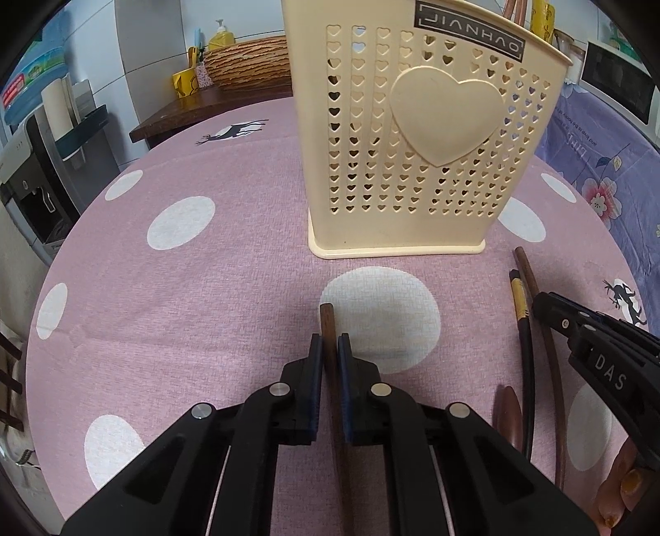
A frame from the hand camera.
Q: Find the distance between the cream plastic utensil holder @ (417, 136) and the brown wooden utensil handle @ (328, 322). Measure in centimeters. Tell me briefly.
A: 10.1 cm
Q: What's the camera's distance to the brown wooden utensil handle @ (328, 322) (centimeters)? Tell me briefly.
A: It's roughly 13.2 cm from the lens.
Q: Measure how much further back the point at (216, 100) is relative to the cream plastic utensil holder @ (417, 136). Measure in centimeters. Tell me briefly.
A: By about 36.9 cm.
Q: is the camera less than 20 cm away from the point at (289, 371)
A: yes
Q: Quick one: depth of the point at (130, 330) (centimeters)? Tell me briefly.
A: 13.1 cm from the camera.
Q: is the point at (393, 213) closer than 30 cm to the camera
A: yes
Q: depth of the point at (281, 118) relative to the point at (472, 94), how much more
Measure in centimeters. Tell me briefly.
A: Depth difference is 25.2 cm.
